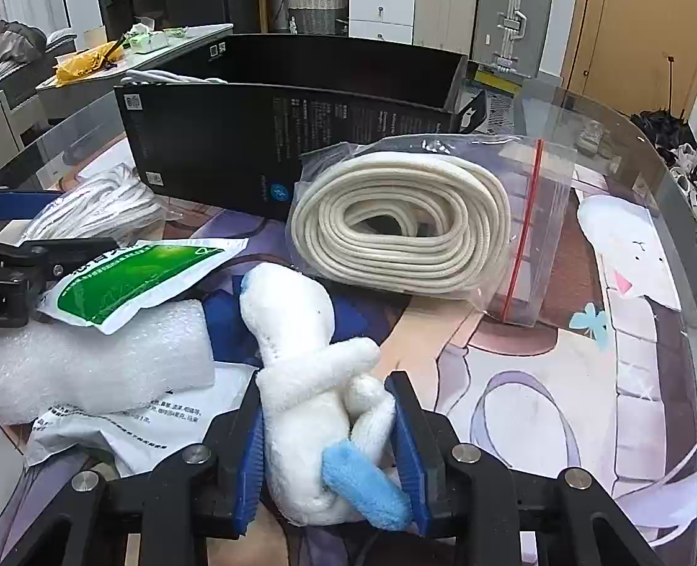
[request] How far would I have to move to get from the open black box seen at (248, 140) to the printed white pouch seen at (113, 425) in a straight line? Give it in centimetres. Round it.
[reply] Approximately 13 cm.
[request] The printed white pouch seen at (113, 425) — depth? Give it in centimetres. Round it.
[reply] The depth is 10 cm.
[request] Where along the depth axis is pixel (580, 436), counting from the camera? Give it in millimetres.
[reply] Roughly 119 mm from the viewpoint.
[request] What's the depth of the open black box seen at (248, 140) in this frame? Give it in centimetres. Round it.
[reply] Somewhere near 16 cm.
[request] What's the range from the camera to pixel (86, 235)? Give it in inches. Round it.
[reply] About 6 in.
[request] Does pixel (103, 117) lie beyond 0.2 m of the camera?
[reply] yes
